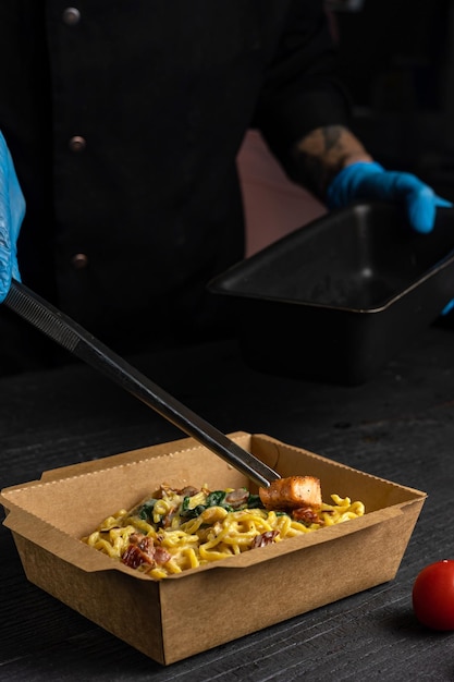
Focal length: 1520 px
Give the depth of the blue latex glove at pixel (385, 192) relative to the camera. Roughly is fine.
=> Approx. 4ft.
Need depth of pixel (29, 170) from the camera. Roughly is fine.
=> Approx. 4ft.
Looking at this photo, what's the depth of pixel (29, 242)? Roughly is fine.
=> Approx. 4ft.
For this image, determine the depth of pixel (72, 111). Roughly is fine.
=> Approx. 4ft.
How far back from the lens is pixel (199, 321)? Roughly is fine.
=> Approx. 4ft.
